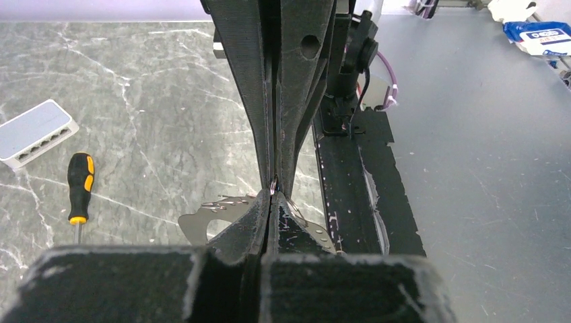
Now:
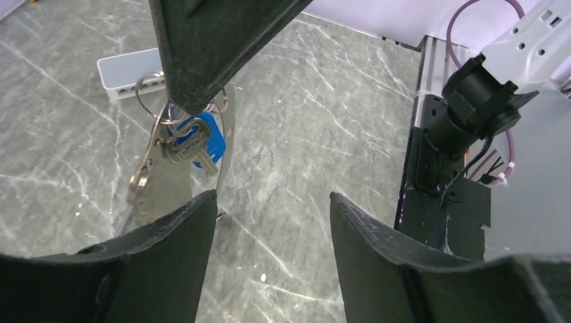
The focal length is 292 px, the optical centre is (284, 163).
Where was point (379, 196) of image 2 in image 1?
[298, 154]
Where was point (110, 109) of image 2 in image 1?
[17, 178]
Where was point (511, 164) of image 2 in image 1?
[394, 86]
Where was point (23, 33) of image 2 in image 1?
out of view
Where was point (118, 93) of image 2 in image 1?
[19, 159]
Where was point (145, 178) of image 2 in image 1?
moved
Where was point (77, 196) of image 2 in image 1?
[15, 270]
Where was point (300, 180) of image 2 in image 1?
[226, 168]
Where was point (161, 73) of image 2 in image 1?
[58, 124]
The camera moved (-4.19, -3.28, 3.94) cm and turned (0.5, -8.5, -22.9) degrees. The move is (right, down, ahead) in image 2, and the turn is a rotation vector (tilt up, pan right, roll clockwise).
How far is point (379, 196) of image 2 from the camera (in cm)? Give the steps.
Same point in image 1: (298, 154)
Lens distortion: small
With the camera's turn undone = (298, 154) rotated by (-0.5, 8.5, 22.9) degrees = (343, 171)
Shift in x = 343 - 379 = -36 px
Pixels from centre = 343 - 284 = 59 px
Depth = (focal length * move right - pixels from centre * move ahead) / shift = (292 * (-4.19) - 59 * 3.94) / (-36) = (-1223.48 - 232.46) / (-36) = -1455.94 / (-36) = 40.4 cm
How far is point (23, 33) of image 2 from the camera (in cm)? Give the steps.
Same point in image 1: out of view, so can't triangulate
Estimated depth ~ 47.0 cm
